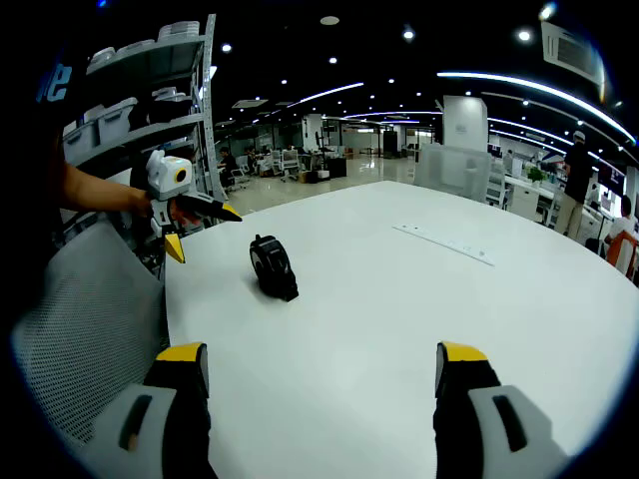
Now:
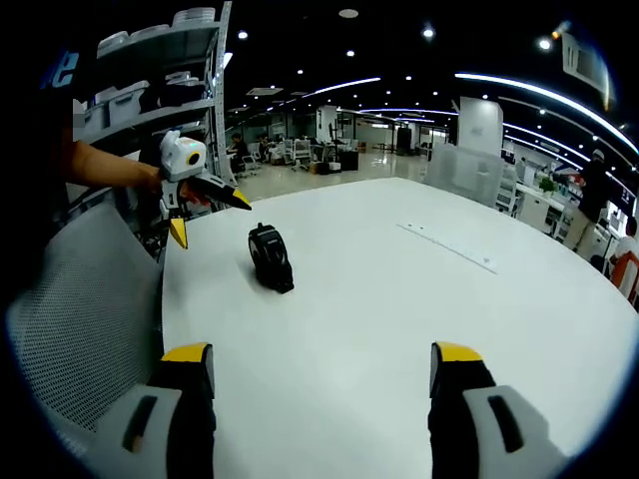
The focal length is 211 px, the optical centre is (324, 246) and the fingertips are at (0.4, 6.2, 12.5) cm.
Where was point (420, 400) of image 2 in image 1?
[423, 401]
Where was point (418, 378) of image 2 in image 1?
[422, 378]
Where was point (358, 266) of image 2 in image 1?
[359, 270]
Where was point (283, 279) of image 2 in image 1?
[287, 288]
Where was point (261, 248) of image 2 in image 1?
[263, 259]
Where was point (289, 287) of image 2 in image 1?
[293, 295]
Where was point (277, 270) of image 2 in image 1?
[280, 279]
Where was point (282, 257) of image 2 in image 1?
[285, 266]
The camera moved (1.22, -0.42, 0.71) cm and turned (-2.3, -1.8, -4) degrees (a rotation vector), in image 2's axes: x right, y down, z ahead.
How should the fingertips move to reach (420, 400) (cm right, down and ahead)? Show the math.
Match in image 1: (423, 401)
Lens distortion: too large to triangulate
Estimated depth: about 16.6 cm
Right of the camera: about 10.5 cm
Down from the camera: about 16.8 cm
From the fingertips = (right, down, depth) - fingertips = (10.5, 16.8, 16.6) - (0.4, 6.2, 12.5) = (10.1, 10.6, 4.1) cm
Would the fingertips close on that exact spot? no
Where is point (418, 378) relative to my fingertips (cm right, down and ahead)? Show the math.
Match in image 1: (422, 378)
Lens distortion: too large to triangulate
Estimated depth: about 19.1 cm
Right of the camera: about 10.9 cm
Down from the camera: about 15.3 cm
From the fingertips = (right, down, depth) - fingertips = (10.9, 15.3, 19.1) - (0.4, 6.2, 12.5) = (10.5, 9.1, 6.6) cm
Would the fingertips close on that exact spot? no
